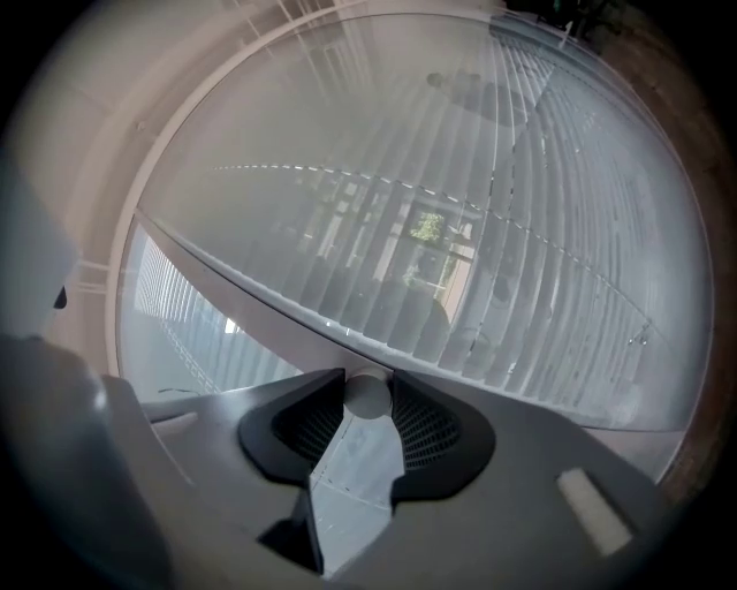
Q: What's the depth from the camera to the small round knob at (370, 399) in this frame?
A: 9.3 cm
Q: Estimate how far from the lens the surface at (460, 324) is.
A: 10.9 cm
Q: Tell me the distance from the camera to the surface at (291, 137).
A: 15.5 cm
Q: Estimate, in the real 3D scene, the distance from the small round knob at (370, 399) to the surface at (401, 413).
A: 2.0 cm
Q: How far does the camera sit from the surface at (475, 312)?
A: 10.3 cm
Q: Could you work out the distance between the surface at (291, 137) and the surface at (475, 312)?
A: 25.9 cm
